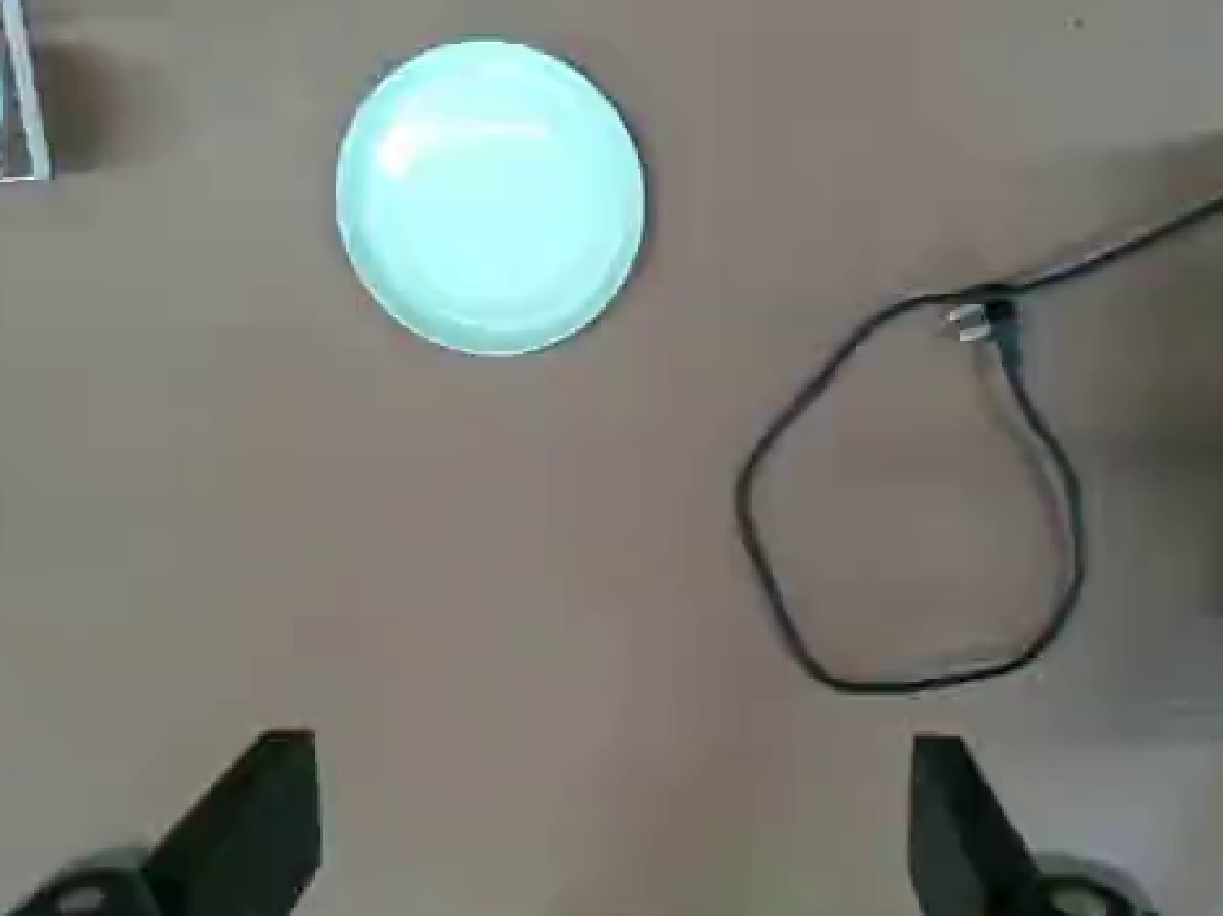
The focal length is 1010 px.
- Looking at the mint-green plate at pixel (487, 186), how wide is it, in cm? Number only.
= 17.9
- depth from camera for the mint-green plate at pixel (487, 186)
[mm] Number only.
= 589
